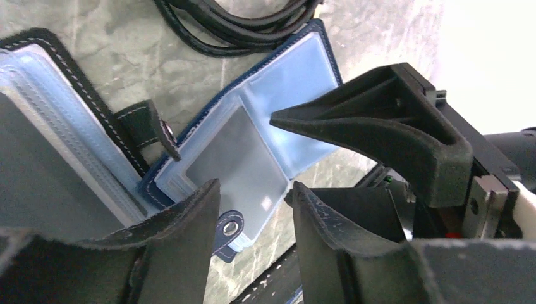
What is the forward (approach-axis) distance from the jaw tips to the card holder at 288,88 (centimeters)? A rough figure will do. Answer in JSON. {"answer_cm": 6}
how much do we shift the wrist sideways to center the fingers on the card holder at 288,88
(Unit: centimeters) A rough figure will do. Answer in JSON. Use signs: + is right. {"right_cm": 2}
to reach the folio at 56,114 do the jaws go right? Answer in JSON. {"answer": false}
